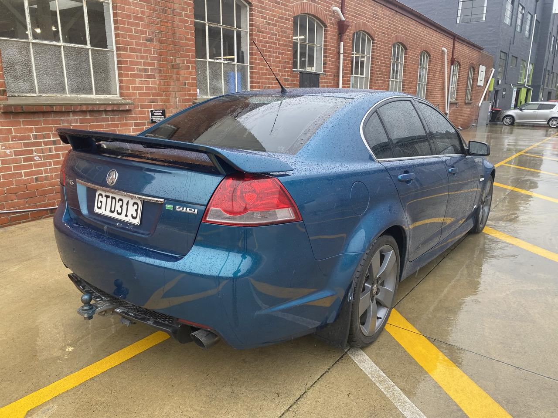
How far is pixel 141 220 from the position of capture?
203cm

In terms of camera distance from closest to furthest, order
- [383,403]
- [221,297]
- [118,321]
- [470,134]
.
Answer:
1. [221,297]
2. [383,403]
3. [118,321]
4. [470,134]

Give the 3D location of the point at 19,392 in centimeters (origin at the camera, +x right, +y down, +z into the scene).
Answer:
(-137, 97, 219)

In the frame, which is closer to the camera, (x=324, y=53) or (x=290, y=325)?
(x=290, y=325)

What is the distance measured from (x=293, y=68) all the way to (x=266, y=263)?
811cm

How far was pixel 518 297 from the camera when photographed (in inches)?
132

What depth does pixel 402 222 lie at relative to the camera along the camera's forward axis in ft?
8.74

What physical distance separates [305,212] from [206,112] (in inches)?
54.9

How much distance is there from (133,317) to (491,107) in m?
34.0

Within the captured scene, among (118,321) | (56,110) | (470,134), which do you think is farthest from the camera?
(470,134)

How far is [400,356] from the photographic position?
2539mm

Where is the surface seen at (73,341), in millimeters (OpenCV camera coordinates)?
(-1300, 839, 2633)

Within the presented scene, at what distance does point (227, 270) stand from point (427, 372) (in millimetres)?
1414

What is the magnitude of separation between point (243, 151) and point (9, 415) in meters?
1.73

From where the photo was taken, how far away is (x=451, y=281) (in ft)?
12.0

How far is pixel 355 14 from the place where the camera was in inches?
416

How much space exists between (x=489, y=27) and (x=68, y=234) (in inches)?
1345

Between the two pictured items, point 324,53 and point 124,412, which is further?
point 324,53

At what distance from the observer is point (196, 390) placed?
2199 mm

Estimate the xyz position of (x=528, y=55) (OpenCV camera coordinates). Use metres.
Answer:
(22.12, -13.61, 36.97)

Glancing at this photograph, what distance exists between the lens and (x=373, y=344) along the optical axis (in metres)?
2.67

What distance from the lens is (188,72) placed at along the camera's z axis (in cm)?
664
